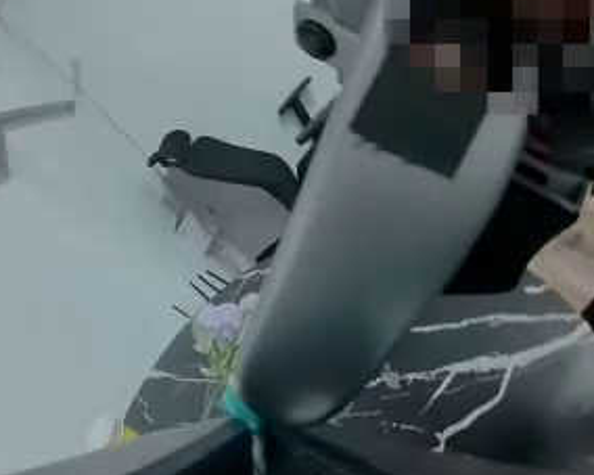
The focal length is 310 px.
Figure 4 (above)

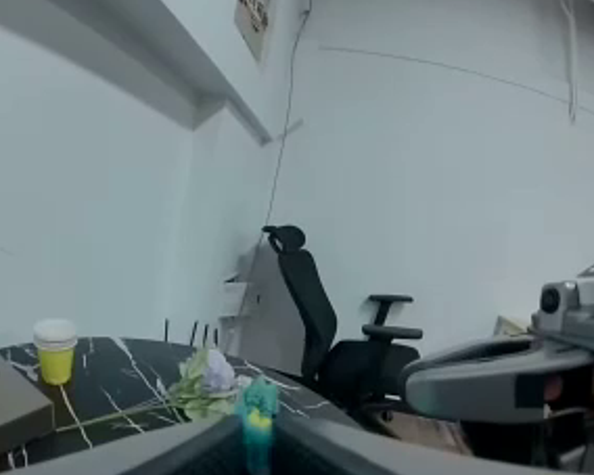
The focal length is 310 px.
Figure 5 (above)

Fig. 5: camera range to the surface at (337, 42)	72.4 inches
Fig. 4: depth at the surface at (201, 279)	46.5 inches
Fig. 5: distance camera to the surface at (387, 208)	72.5 inches
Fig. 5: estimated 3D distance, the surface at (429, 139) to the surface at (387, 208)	19.0 inches
